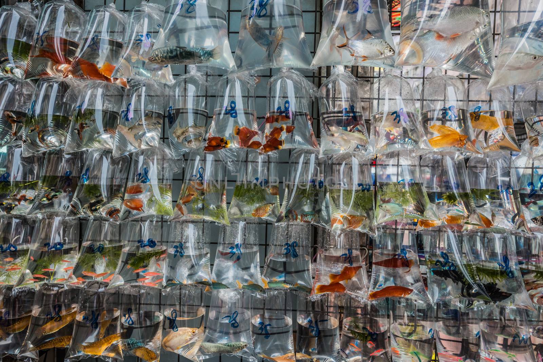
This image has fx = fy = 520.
**Could you estimate how far the plastic bag filled with water @ (187, 112) is from the camera?
Options: 4.3 feet | 2.5 feet | 1.5 feet | 0.8 feet**
4.3 feet

**What's the camera's distance to the goldfish @ (391, 293)?
Options: 8.9 feet | 18.8 feet | 39.4 feet | 4.3 feet**
4.3 feet

**Is point (259, 162) less than 6 feet away from where the picture was taken?
Options: No | Yes**
Yes

**what depth is point (189, 235) at
Options: 6.9 feet | 10.6 feet | 4.5 feet**
4.5 feet

**What's the range from the camera to point (390, 134)?
Options: 4.2 feet | 1.8 feet | 2.7 feet | 6.5 feet**
4.2 feet

**How far from the plastic bag filled with water @ (187, 112) is the goldfish @ (391, 293)?
Options: 2.2 feet | 9.2 feet | 4.5 feet**
2.2 feet

**Distance from camera to point (156, 118): does it exceed 2 feet?
Options: Yes | No**
Yes

**In the actual world, point (156, 118) is how far from point (259, 162)?
Options: 0.9 feet | 0.6 feet**
0.9 feet

